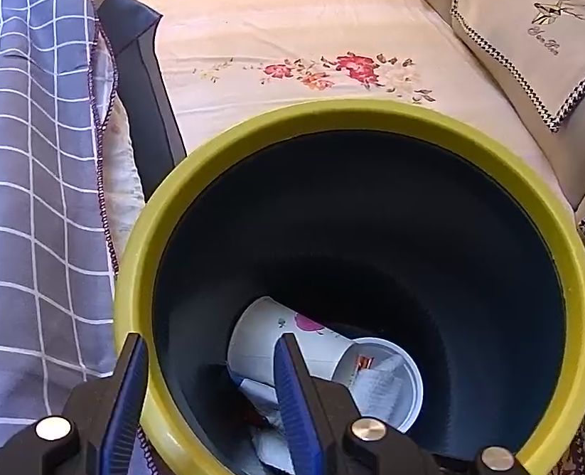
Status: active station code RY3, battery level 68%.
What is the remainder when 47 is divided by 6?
The remainder is 5.
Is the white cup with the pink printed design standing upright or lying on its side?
The cup is lying on its side.
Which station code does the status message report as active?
The active station code is RY3.
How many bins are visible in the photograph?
One bin
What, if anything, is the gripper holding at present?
The gripper is not holding anything.
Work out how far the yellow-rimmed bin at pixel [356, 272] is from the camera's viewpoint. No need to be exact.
Approximately 33 centimeters
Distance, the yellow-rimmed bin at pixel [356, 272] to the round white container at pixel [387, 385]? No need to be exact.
Approximately 10 centimeters
